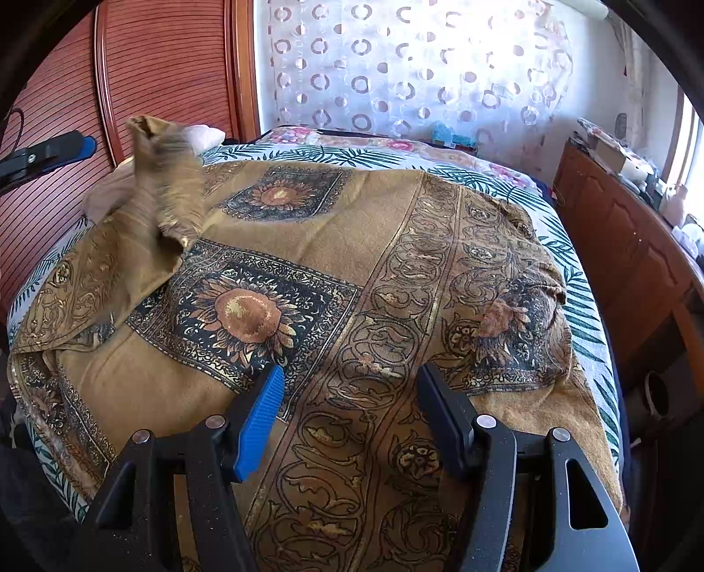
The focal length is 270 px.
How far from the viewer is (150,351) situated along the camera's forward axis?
0.107 metres

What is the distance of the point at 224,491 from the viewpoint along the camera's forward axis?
4.4cm

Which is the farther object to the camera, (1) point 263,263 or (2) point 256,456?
(1) point 263,263

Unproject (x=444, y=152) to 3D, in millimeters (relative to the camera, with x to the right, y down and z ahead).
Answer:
(448, -701, 1089)

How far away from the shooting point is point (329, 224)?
0.169 m

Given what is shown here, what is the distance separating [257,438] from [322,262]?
3.79 inches

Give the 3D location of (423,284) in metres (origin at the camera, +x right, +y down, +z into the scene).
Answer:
(0.037, -0.008, 0.133)

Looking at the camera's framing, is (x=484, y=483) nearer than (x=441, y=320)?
Yes

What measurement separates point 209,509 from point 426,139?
2.047 m

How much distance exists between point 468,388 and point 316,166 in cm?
23.2

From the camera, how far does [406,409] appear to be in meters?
0.095

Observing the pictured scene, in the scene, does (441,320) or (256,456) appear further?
(441,320)

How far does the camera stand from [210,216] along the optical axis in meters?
0.182

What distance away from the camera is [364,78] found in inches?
55.47

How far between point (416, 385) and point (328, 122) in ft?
6.993

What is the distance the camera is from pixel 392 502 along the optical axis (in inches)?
2.97

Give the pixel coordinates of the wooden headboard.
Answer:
[167,66]

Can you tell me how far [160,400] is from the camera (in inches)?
3.57

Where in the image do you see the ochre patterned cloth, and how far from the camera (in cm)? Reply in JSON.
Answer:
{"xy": [352, 286], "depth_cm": 13.3}
